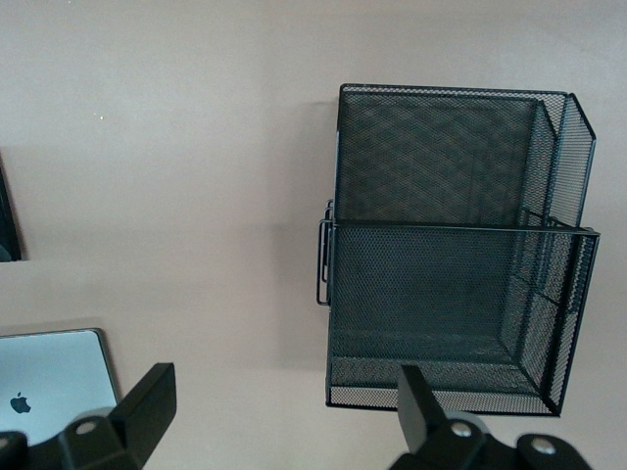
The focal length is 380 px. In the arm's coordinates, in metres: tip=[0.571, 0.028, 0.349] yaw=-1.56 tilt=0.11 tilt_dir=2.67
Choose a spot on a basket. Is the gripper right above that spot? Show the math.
Basket: at (456, 254)
Where the gripper would land: (318, 226)
Error right in the image ~ 0.185 m
Error up in the image ~ -0.036 m
Image right, in the arm's axes = (cos(yaw), sin(yaw)) = (cos(-1.56), sin(-1.56)) = (0.011, -1.000)
Image up, in the arm's axes = (-sin(yaw), cos(yaw)) = (1.000, 0.011)
Move = error right * image right + error up * image up = 0.185 * (0.011, -1.000) + (-0.036) * (1.000, 0.011) = (-0.034, -0.185) m
Target = tip + move = (0.571, 0.028) + (-0.034, -0.185) = (0.537, -0.157) m
Length of the move = sqrt((-0.034)**2 + (-0.185)**2) = 0.188 m
Lined up (within 0.02 m)? 0.188 >= 0.02, so no
